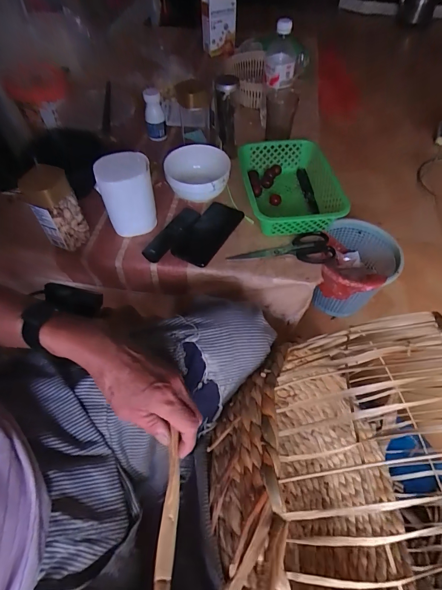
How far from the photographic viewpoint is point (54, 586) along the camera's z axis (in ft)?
1.023

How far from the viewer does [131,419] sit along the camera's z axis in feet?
1.210

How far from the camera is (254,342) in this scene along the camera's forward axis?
483 millimetres

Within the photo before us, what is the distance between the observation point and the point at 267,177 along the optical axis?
75.7 centimetres

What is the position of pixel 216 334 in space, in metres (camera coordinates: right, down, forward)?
(-0.006, 0.054, 0.459)

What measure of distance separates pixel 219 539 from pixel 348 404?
18.51 inches

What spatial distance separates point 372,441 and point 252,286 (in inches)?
18.32

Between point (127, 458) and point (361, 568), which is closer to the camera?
point (127, 458)

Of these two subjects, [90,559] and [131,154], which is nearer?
[90,559]

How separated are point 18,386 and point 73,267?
29.0cm

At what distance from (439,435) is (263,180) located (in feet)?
2.136

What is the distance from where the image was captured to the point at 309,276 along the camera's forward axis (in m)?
0.604

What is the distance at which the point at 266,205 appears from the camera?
2.323 ft

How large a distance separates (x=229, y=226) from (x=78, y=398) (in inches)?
16.50

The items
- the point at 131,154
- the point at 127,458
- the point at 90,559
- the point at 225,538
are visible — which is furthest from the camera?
the point at 131,154

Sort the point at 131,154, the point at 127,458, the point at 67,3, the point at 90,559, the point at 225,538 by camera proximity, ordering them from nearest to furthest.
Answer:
1. the point at 90,559
2. the point at 225,538
3. the point at 127,458
4. the point at 131,154
5. the point at 67,3

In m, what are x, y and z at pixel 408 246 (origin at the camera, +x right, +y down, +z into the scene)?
(0.669, -0.172, 1.195)

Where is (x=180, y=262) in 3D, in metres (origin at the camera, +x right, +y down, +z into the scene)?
(-0.075, -0.061, 0.623)

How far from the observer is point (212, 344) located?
45.5 centimetres

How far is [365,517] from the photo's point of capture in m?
0.720

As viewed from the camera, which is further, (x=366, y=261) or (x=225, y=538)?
(x=366, y=261)

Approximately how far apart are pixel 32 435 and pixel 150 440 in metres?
0.152

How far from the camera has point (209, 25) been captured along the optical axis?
112.5 centimetres
